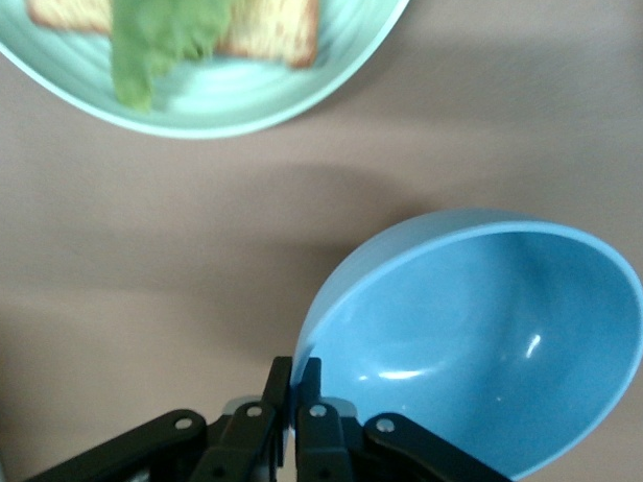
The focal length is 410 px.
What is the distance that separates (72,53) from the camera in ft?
0.577

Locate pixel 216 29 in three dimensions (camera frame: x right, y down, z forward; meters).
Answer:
(-0.038, -0.077, 0.147)

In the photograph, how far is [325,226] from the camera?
0.223m

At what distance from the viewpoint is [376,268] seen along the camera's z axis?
0.124 m

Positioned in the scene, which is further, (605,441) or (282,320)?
(605,441)

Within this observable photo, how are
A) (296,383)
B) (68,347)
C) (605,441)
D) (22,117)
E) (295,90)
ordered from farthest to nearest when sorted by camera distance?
(605,441) → (68,347) → (22,117) → (295,90) → (296,383)

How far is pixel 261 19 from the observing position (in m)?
0.157

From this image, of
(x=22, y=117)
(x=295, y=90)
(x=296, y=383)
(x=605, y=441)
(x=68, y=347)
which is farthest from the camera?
(x=605, y=441)

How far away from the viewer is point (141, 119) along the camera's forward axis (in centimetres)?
17.6

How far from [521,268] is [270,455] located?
0.127m

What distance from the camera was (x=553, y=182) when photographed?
0.209 metres

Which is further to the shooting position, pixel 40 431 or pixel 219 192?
pixel 40 431

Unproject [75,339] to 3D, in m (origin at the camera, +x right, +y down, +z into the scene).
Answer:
(-0.160, 0.064, 0.261)

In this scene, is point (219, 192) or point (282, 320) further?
point (282, 320)

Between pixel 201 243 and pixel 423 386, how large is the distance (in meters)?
0.141

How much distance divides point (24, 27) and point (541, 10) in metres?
0.221

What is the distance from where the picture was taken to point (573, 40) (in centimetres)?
18.1

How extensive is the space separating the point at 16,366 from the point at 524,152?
0.343 metres

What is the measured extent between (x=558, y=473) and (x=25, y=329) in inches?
15.49

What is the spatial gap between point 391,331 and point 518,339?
0.057 m

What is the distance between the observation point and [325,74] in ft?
0.563

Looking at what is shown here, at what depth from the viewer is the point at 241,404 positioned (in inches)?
4.81

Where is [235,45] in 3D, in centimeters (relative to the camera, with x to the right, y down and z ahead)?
(-3.5, -7.9, 16.2)
